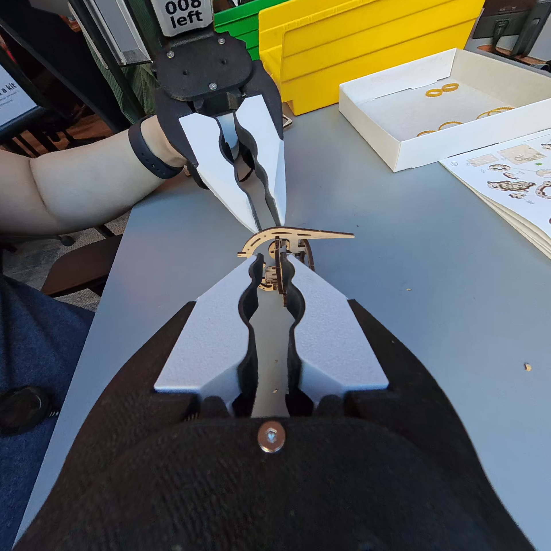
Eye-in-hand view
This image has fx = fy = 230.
Operator: whats closer to the camera the surface at (177,400) or the surface at (261,68)
Format: JSON
Robot: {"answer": "surface at (177,400)"}
Operator: What's the camera's distance to the surface at (93,151)? [cm] Format: JSON
Robot: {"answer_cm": 28.9}
Operator: What's the z-distance of the surface at (335,223) from the camera? [cm] Format: JSON
Robot: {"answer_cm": 22.9}
Operator: how far between the surface at (450,252) and the surface at (5,14)
[cm] Format: JSON
Robot: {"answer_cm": 121.8}
